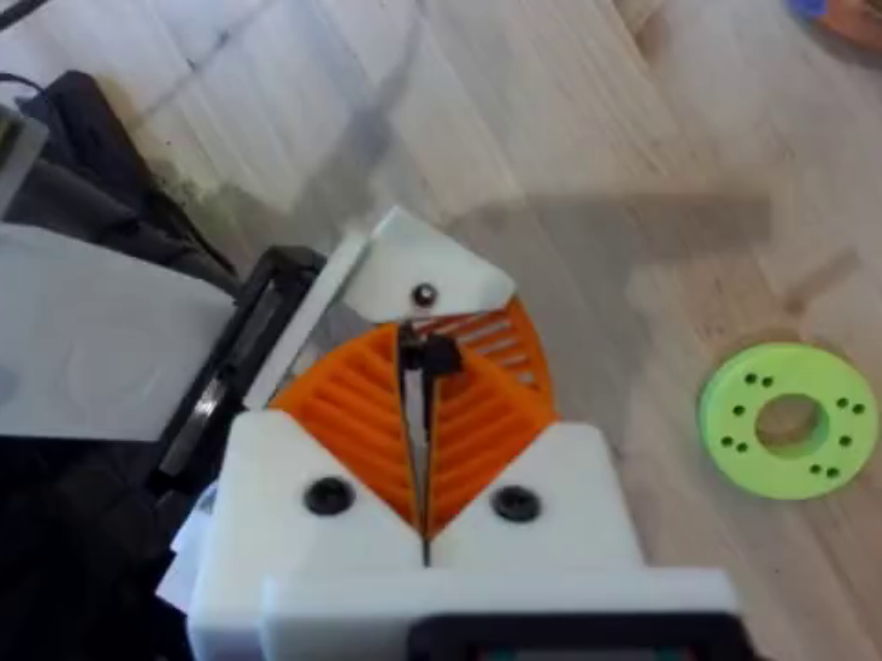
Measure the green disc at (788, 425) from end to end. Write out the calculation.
Physical span ≈ 8.7 cm
Endpoints: (788, 344), (788, 498)
Span in the image = 498 − 344 = 154 px
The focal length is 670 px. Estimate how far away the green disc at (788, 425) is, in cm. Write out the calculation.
Depth = focal length × physical span / span in the image = 670 × 8.7 / 154 = 37.9 cm
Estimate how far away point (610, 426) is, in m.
0.406
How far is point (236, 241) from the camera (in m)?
0.428
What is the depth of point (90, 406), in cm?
19.7
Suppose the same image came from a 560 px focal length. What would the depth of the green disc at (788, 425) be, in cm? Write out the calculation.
Depth = focal length × physical span / span in the image = 560 × 8.7 / 154 = 31.6 cm
